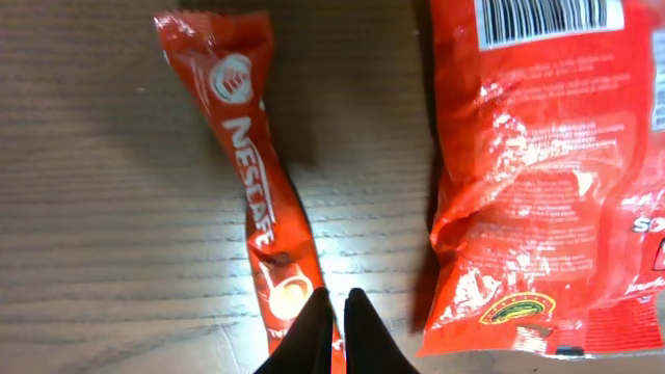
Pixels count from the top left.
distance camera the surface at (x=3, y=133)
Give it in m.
Roughly 0.114 meters.
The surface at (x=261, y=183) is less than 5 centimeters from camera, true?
Nope
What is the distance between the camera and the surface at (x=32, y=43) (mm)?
Looks like 109 millimeters.
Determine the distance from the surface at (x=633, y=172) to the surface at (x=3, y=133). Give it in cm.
About 21.3 centimeters apart.
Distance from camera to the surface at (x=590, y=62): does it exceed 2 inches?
Yep
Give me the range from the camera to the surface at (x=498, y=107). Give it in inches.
Close to 4.1 inches.
